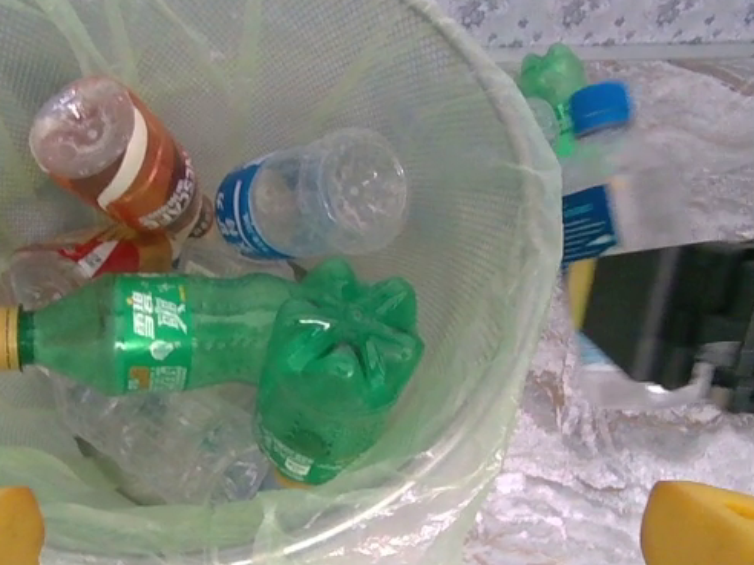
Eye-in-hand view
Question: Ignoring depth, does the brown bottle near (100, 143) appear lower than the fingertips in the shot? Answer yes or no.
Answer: No

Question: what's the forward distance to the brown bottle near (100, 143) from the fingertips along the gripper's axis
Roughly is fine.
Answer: ~0.22m

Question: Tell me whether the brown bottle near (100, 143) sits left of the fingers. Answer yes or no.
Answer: Yes

